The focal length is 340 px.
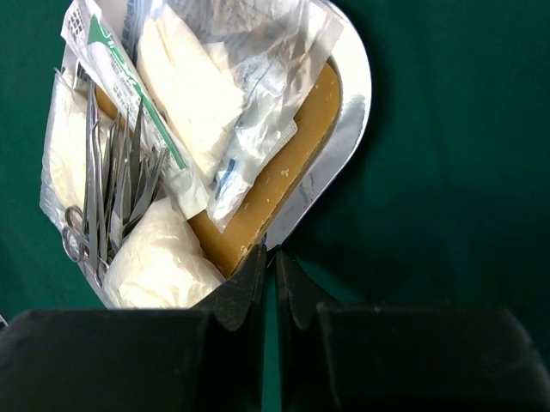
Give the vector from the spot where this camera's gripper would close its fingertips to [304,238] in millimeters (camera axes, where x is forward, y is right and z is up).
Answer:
(0, 17, 4)

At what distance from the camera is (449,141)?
108 millimetres

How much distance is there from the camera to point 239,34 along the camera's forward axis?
0.132m

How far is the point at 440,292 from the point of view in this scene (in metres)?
0.121

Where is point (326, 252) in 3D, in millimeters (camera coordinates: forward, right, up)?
(145, 23, -21)

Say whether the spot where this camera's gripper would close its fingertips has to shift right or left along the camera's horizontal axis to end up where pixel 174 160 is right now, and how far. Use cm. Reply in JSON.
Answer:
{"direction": "left", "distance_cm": 4.4}

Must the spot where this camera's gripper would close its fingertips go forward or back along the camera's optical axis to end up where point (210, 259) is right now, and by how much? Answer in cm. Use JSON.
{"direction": "forward", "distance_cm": 2.1}

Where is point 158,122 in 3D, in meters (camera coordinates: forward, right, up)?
(0.157, -0.053, 0.039)

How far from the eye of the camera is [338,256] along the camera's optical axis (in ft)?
0.467

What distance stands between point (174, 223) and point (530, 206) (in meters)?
0.143

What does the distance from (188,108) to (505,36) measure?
0.114 metres

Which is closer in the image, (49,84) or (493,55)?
(493,55)

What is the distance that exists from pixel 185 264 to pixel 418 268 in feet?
0.329

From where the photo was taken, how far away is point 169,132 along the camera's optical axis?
0.155 m

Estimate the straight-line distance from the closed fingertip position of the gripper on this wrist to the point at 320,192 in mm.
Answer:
37

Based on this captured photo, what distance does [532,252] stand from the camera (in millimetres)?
102

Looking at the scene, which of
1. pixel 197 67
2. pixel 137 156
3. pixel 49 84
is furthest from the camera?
pixel 49 84

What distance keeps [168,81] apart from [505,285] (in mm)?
153

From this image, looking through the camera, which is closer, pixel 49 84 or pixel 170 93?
pixel 170 93

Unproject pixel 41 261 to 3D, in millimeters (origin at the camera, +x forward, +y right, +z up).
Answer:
(350, -242, -59)

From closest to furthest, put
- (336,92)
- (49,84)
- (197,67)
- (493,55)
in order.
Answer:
(493,55) → (336,92) → (197,67) → (49,84)

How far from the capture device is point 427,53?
10.6 cm

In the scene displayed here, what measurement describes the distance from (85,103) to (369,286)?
19.0 cm

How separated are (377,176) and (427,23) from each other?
0.167 ft

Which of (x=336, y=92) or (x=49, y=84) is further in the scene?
(x=49, y=84)

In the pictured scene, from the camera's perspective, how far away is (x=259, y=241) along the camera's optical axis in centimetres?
14.9

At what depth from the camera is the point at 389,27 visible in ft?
0.361
